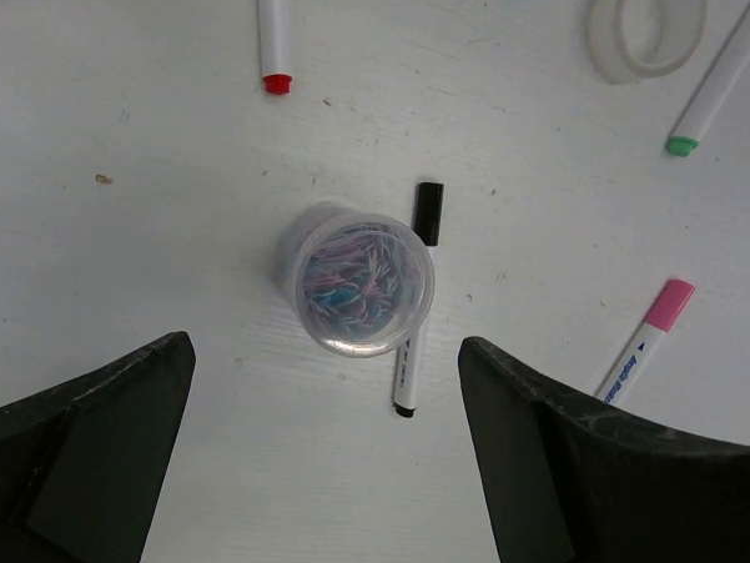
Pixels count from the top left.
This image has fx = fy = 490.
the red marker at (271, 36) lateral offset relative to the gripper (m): 0.025 left
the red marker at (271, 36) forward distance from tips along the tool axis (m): 0.132
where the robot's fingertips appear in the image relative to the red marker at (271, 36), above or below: below
